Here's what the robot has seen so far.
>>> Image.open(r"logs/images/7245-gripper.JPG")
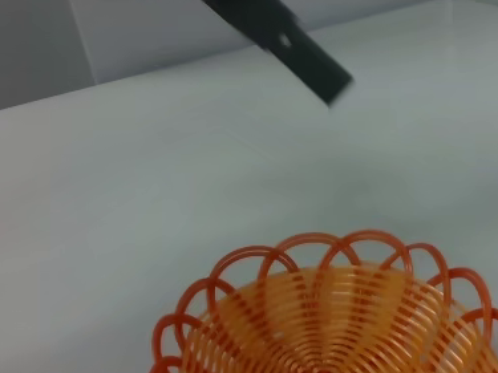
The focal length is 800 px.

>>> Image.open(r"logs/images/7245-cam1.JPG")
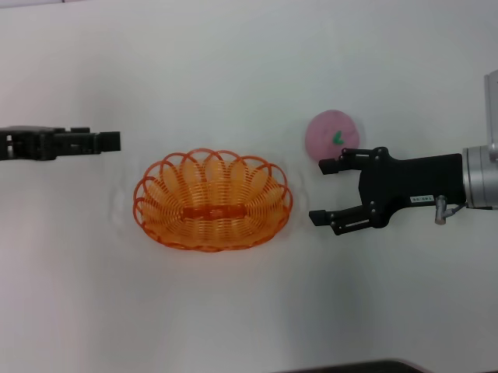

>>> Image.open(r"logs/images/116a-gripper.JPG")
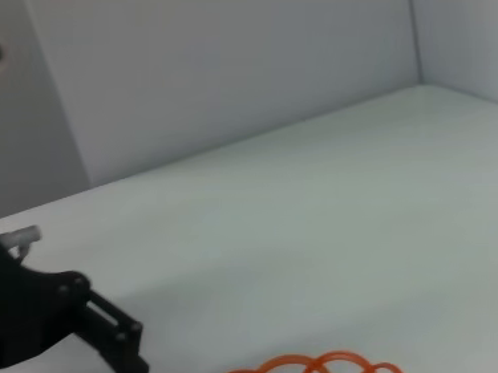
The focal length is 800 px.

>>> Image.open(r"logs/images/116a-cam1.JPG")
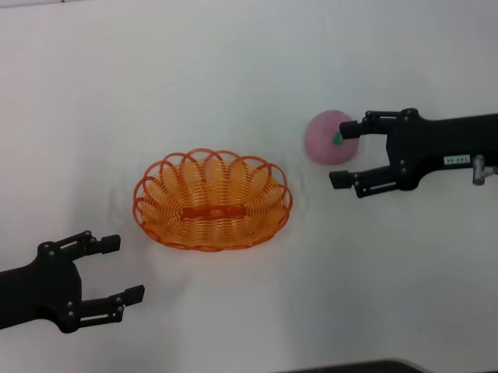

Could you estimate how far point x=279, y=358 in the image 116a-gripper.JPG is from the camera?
It's roughly 38.4 cm from the lens.
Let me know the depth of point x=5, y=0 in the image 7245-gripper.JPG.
It's about 85.2 cm away.
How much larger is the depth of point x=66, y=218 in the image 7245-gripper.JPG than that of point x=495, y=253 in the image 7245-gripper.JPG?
Looks like 14.2 cm.
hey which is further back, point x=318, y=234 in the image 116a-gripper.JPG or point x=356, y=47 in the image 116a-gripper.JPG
Point x=356, y=47 in the image 116a-gripper.JPG is more distant.
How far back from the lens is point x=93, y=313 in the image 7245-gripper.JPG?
41.5 cm from the camera.
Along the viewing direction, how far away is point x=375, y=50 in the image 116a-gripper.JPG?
91.1 cm, roughly.
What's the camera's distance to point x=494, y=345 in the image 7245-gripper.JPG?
That's 32.6 cm.
